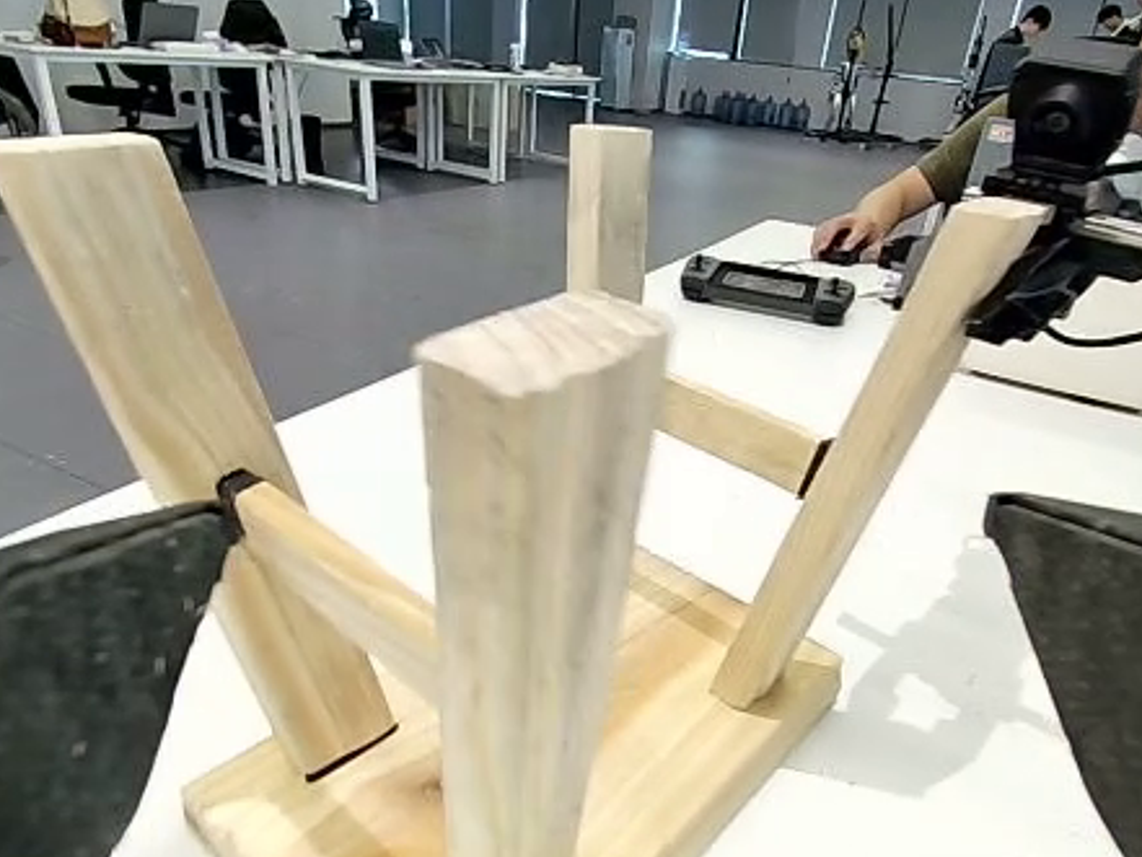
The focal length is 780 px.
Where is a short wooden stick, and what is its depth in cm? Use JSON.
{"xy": [990, 231], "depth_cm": 25.6}
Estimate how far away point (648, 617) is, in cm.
37.4
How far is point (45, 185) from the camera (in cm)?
16.1
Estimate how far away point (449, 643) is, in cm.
15.5
